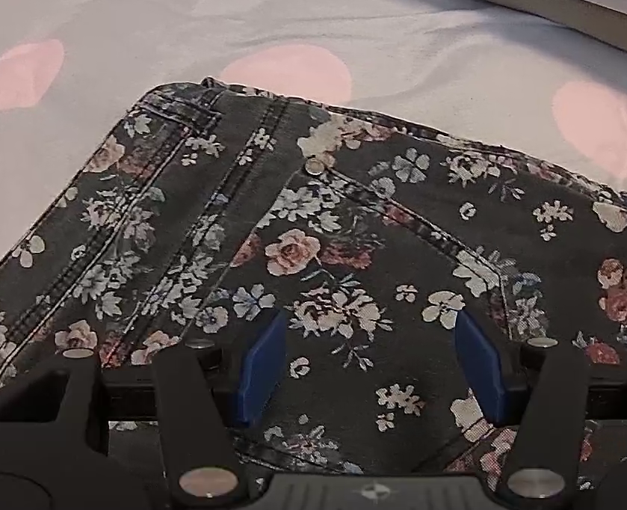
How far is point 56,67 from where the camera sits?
309 mm

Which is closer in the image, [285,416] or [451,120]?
[285,416]

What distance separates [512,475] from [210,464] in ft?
0.12

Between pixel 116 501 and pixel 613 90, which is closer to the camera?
pixel 116 501

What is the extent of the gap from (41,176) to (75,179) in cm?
5.3

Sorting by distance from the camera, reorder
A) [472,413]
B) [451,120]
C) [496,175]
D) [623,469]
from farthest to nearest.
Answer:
[451,120]
[496,175]
[472,413]
[623,469]

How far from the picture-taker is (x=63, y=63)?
0.31 meters

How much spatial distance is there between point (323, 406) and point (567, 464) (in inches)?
5.68

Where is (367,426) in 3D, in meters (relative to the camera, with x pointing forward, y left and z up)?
(0.198, -0.018, -0.063)

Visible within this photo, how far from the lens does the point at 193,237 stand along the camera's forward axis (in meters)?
0.23

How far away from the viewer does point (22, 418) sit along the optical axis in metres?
0.08

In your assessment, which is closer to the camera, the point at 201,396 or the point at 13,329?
the point at 201,396

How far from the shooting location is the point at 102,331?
0.22 meters

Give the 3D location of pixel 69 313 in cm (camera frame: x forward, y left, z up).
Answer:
(21.6, 10.1, -2.6)

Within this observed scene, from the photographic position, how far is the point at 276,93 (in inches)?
11.41

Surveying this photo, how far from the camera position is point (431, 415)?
0.654 feet

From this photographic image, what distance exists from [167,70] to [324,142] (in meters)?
0.12

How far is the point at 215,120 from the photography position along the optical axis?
251mm

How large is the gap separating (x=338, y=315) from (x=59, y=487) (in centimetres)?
15.6

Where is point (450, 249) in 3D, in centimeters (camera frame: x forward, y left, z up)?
(22.9, -5.7, 0.2)

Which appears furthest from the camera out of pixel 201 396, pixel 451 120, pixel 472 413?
pixel 451 120

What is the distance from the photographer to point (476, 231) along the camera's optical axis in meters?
0.23

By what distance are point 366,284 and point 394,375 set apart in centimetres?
3.8
